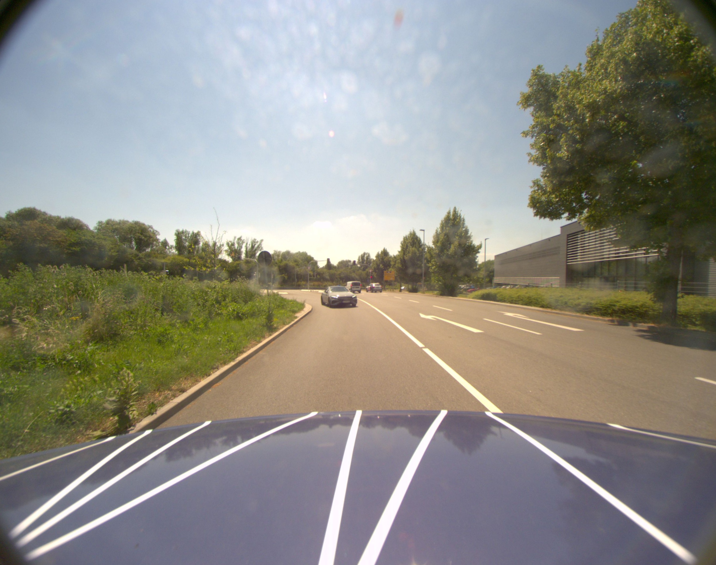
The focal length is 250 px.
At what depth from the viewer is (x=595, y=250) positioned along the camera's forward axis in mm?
34632

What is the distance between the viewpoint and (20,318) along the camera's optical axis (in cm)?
551

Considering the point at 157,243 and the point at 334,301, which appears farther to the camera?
the point at 157,243

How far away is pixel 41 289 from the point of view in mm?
6271

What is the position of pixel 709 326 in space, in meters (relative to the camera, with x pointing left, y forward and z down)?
(-12.78, 9.18, 1.50)

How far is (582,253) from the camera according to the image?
120 ft

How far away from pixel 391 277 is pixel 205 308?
1614 inches

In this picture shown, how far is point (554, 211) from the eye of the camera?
10749 millimetres

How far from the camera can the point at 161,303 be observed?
890 cm

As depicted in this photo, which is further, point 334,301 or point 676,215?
point 334,301

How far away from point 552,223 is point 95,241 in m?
62.1

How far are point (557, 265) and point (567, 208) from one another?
50.7 metres

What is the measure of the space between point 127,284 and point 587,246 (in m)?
50.6

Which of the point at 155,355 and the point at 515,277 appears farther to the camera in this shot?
the point at 515,277

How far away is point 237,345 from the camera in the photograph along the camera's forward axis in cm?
563

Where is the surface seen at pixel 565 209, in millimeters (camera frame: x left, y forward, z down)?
(-8568, 10475, -3153)

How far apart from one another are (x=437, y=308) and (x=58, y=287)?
1468 centimetres

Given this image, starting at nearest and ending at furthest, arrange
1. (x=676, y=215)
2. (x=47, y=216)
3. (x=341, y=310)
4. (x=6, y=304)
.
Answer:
(x=6, y=304) < (x=676, y=215) < (x=341, y=310) < (x=47, y=216)

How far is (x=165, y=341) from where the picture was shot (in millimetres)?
5541

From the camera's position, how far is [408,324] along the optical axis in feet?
31.9

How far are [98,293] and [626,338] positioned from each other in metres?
13.9

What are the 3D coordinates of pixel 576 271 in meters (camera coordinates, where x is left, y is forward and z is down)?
(-34.63, 40.16, -2.19)

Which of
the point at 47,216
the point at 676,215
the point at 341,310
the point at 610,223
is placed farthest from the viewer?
the point at 47,216
